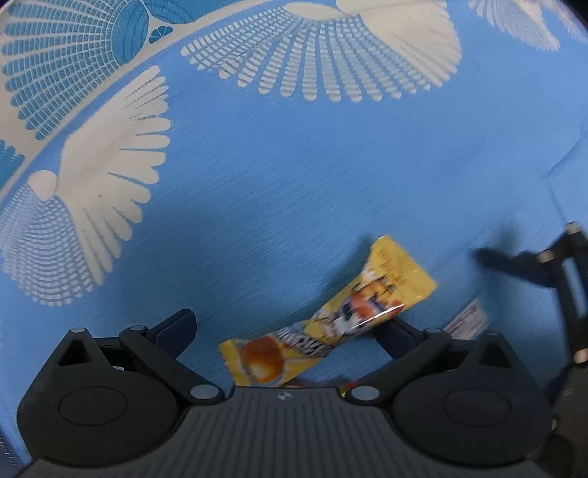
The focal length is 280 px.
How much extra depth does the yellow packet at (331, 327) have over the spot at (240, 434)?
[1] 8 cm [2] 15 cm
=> 1
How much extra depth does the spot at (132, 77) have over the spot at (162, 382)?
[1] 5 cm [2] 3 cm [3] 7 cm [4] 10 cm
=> 4
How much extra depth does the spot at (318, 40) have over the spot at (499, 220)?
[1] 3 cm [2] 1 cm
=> 1
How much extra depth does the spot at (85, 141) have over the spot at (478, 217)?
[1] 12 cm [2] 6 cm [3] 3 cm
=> 3
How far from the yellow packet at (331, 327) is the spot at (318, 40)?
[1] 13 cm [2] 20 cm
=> 2
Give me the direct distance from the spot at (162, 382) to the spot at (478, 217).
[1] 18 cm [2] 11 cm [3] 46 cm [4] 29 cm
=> 1
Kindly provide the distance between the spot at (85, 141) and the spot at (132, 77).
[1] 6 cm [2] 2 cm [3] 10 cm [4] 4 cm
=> 1
